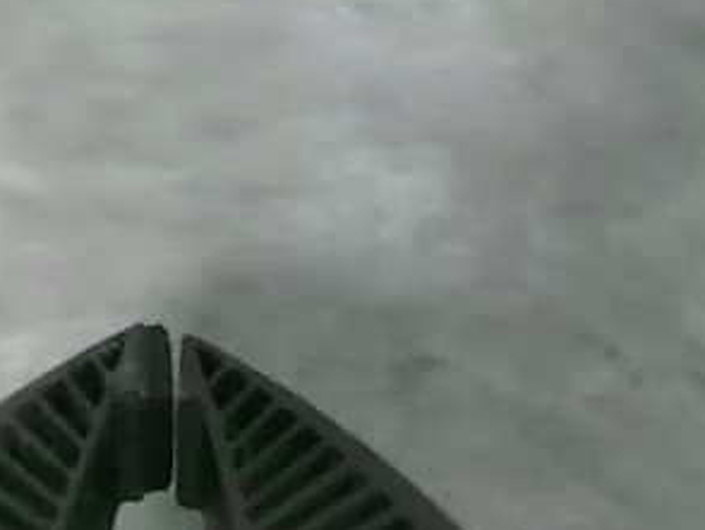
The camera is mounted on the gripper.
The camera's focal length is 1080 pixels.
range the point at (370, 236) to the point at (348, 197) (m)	0.006
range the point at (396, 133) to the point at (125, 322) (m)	0.043
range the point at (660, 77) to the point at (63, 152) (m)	0.078
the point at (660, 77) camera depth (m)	0.145
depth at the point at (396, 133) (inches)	5.5
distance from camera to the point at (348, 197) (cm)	13.9
